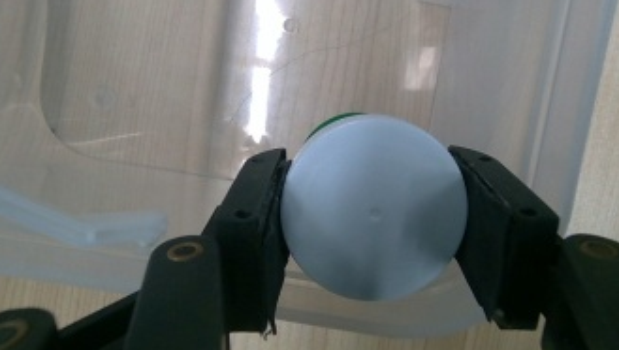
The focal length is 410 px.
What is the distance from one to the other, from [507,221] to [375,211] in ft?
0.084

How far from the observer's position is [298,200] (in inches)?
3.43

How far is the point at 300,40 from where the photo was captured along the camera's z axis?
178 mm

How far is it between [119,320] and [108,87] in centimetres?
14.4

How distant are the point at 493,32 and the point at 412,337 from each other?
0.146m

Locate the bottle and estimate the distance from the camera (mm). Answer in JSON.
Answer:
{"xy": [369, 219], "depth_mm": 86}

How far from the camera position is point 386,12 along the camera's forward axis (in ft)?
0.572

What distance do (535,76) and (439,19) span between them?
0.163 feet

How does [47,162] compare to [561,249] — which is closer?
[561,249]

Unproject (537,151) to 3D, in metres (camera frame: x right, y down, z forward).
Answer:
(0.104, -0.011, 0.180)

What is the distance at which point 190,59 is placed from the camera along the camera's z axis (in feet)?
0.593

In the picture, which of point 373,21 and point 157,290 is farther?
point 373,21

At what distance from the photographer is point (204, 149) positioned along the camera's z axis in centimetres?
18.7

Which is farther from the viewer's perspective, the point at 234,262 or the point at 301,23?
the point at 301,23

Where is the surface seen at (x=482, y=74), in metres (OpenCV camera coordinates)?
(0.077, -0.045, 0.176)

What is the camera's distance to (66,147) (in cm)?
18.9

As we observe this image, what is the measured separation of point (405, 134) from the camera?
0.084 meters

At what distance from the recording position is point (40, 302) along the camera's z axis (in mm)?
200
